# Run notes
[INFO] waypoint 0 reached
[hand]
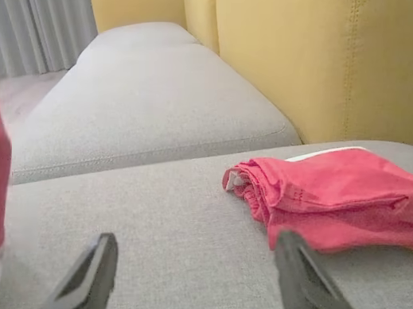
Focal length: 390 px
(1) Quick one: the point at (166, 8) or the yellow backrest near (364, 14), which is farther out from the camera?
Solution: the point at (166, 8)
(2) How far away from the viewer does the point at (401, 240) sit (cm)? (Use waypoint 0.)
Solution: around 26.4 centimeters
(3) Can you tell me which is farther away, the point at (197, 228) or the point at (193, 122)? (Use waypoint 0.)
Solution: the point at (193, 122)
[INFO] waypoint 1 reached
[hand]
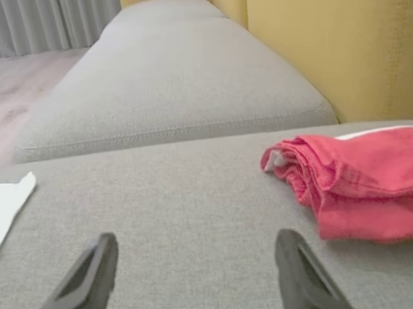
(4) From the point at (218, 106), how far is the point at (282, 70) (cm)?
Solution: around 21.4 centimeters
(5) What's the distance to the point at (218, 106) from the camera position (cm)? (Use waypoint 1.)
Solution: around 65.5 centimeters
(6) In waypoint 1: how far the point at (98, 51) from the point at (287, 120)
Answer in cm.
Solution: around 74.5 centimeters
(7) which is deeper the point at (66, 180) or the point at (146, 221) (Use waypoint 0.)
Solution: the point at (66, 180)
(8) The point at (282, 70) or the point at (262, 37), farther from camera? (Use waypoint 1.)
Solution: the point at (262, 37)
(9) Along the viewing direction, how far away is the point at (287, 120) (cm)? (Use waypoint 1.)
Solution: around 64.2 centimeters
